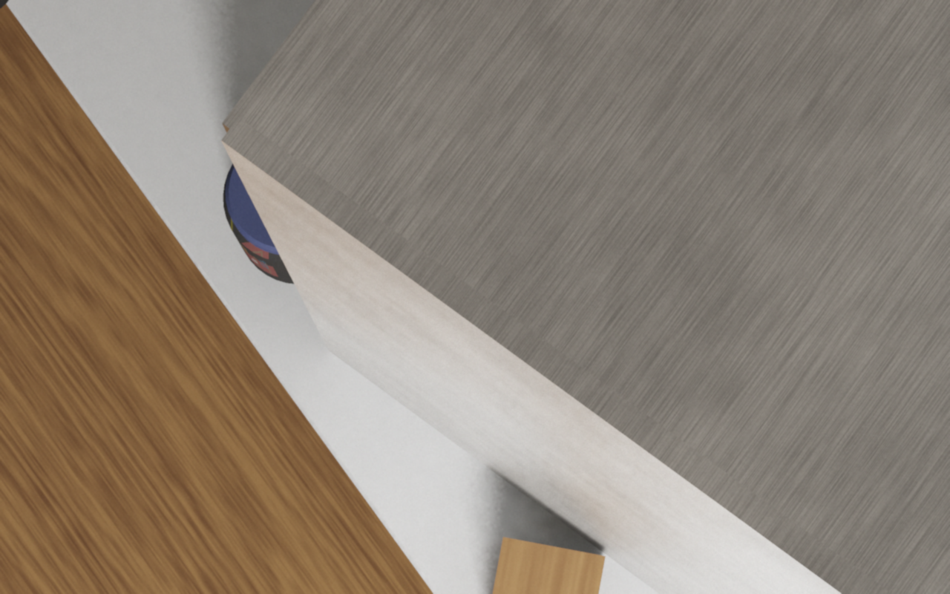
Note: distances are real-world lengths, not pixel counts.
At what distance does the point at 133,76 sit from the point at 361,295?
53.9 cm

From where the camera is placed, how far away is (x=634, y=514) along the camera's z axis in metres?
1.343

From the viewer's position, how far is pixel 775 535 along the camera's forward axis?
1059 mm

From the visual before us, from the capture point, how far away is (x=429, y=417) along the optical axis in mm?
1685

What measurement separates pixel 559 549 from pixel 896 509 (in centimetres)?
62.7

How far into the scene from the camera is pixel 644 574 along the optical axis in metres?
1.662

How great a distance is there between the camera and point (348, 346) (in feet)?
5.257

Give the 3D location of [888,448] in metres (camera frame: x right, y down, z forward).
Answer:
(0.142, 0.052, 1.063)

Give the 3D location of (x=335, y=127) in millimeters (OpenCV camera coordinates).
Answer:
(-48, -59, 1079)

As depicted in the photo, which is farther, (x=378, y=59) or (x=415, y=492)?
(x=415, y=492)

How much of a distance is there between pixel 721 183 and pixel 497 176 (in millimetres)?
78

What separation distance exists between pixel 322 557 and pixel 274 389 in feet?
0.448

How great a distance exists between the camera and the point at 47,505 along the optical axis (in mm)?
2403

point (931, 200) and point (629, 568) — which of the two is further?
point (629, 568)

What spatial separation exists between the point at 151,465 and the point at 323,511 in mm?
139

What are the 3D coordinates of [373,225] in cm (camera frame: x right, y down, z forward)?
(-3.5, -2.5, 107.4)

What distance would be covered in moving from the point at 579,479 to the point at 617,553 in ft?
0.949

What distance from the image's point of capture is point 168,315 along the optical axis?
7.942ft

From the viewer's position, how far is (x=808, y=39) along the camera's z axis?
108.1cm

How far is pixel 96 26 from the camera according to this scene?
177.2 centimetres

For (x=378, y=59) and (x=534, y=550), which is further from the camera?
(x=534, y=550)
